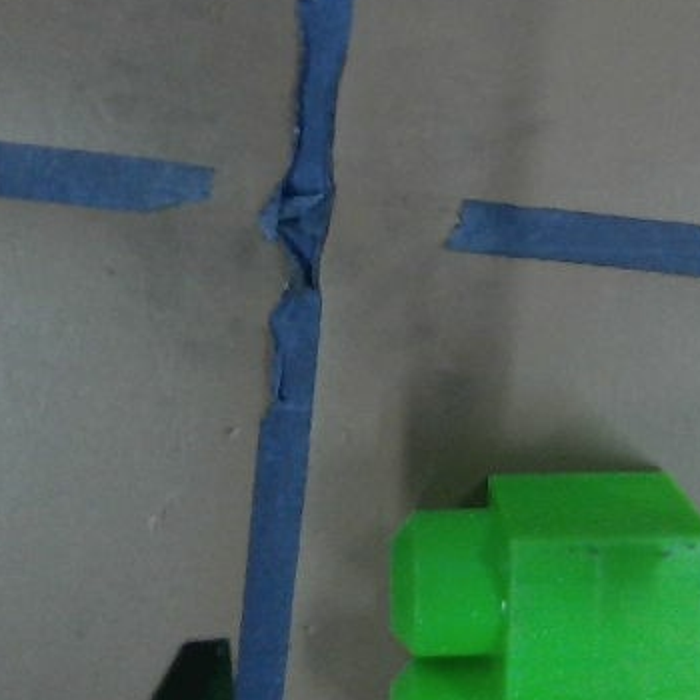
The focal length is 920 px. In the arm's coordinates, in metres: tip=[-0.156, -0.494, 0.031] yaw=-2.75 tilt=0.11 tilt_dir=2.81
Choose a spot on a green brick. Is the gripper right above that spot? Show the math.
Green brick: at (599, 643)
Going straight down, the gripper lands at: (511, 657)
Error right in the image ≈ 0.016 m
Error up in the image ≈ 0.001 m
Image right, in the arm's axes = (cos(yaw), sin(yaw)) = (cos(-2.75), sin(-2.75)) = (-0.924, -0.382)
Image up, in the arm's axes = (-sin(yaw), cos(yaw)) = (0.382, -0.924)
Move = error right × image right + error up × image up = 0.016 × (-0.924, -0.382) + 0.001 × (0.382, -0.924) = (-0.014, -0.007) m
New position = tip + move = (-0.156, -0.494) + (-0.014, -0.007) = (-0.170, -0.501) m
Length of the move = √((-0.014)² + (-0.007)²) = 0.016 m
Lined up (within 0.02 m)? 0.016 < 0.02, so yes
